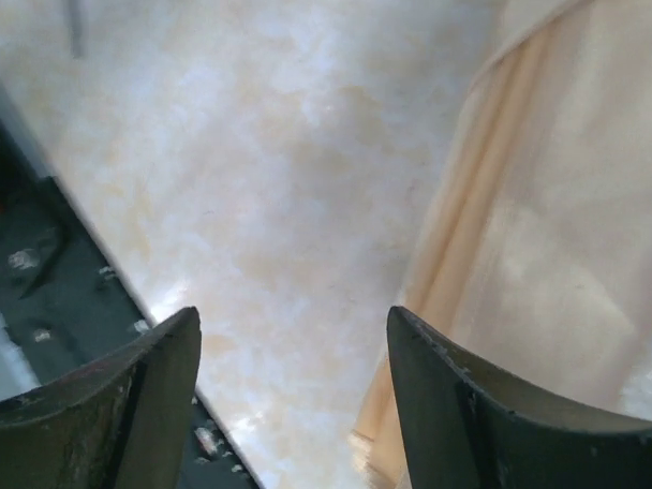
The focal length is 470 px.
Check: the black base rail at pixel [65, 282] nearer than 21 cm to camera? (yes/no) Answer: no
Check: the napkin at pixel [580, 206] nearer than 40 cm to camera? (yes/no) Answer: yes
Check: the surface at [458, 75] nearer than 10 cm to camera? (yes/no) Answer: no
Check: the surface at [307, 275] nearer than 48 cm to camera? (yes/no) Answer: yes
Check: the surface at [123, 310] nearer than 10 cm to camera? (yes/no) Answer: no
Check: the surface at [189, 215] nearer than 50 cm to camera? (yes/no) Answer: yes
